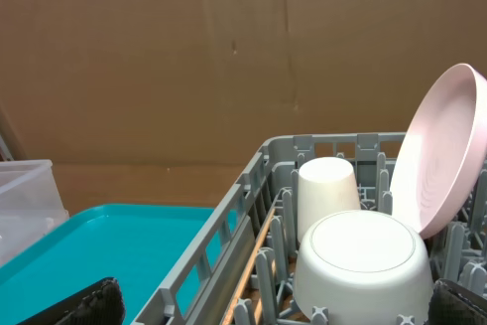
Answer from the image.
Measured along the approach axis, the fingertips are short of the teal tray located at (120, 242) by 311 mm.
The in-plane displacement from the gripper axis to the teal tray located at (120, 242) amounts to 226 mm left and 207 mm down.
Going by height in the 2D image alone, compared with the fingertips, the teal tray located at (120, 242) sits higher.
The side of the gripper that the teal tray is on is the left.
